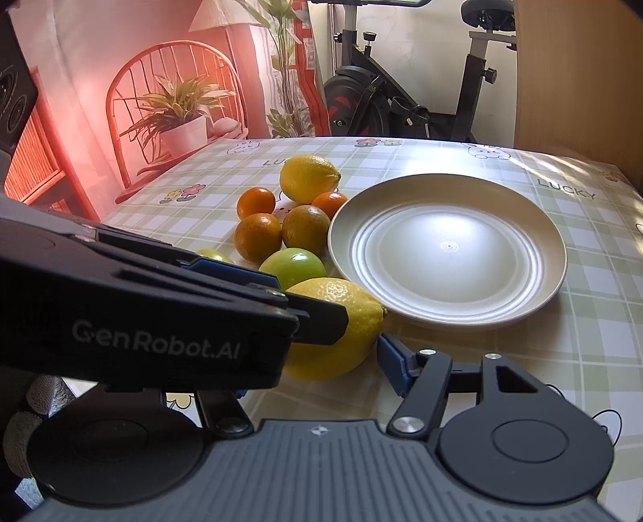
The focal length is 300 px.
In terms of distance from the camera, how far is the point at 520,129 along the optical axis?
46.9 cm

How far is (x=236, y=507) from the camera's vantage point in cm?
3.4

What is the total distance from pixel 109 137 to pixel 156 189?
0.286m

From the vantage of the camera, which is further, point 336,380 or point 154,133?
point 154,133

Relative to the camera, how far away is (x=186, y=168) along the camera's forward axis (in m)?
0.530

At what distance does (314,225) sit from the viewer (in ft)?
0.770

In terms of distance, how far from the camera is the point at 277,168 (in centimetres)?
43.0

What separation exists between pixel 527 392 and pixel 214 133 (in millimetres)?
862

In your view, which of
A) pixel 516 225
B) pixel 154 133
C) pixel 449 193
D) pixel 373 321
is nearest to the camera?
pixel 373 321

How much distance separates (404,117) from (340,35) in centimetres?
55.4

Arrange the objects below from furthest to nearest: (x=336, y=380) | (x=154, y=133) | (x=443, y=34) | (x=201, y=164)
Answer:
(x=443, y=34) > (x=154, y=133) > (x=201, y=164) > (x=336, y=380)

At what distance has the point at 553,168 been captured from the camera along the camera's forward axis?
0.321 m

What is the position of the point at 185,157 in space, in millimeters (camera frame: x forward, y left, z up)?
(712, 359, 291)

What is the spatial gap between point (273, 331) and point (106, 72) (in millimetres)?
790

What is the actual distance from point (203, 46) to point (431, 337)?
0.873 m

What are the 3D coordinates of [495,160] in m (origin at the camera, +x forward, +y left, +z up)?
(0.353, -0.249, 0.149)

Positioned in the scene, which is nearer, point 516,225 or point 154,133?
point 516,225

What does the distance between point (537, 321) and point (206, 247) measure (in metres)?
0.302

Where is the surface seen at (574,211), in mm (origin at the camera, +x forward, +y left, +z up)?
(239, -283, 60)

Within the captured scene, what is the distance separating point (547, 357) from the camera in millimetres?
141

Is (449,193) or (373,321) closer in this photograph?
(373,321)

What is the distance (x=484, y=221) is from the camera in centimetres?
24.4

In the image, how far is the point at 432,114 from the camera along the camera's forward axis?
917mm
